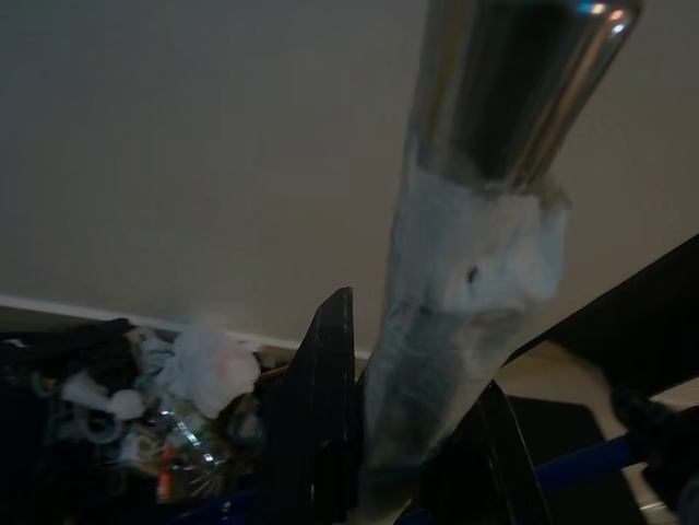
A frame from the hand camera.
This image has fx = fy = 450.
**Question:** quick q: the surface at column 524, row 68 farther from cam than the surface at column 155, row 431?
**Answer:** No.

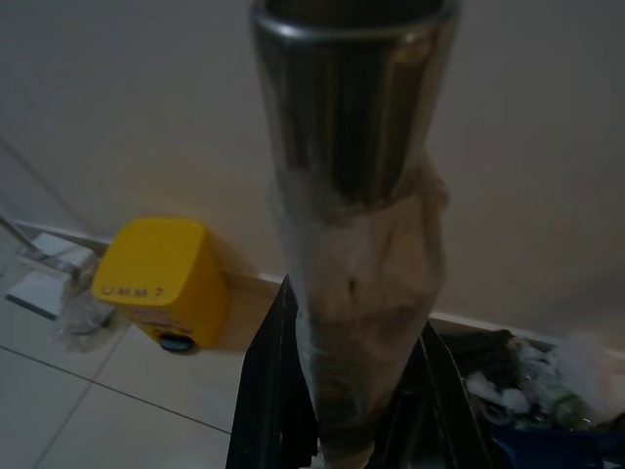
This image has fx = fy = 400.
**Question:** quick q: the surface at column 392, row 178 farther from cam than the surface at column 537, row 372?
**Answer:** No.

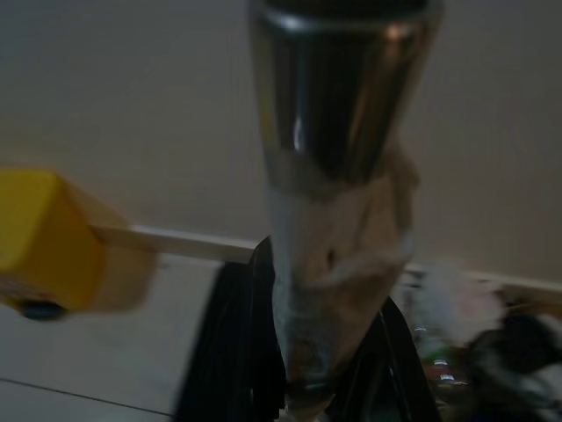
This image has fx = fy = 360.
**Question:** quick q: the handle located at column 338, row 177 farther from cam than the surface at column 145, row 353?
**Answer:** No.

